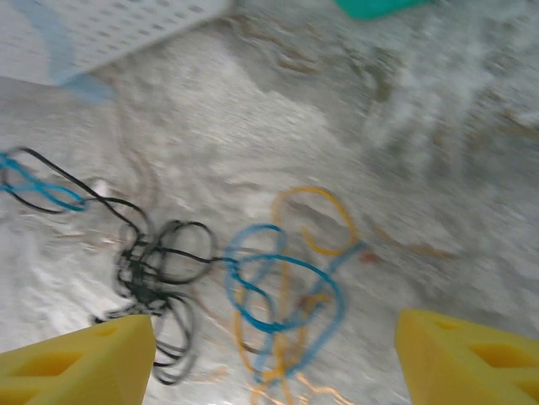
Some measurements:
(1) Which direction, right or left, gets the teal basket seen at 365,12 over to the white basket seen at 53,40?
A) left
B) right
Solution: A
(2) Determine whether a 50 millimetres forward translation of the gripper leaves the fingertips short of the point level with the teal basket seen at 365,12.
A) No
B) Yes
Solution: B
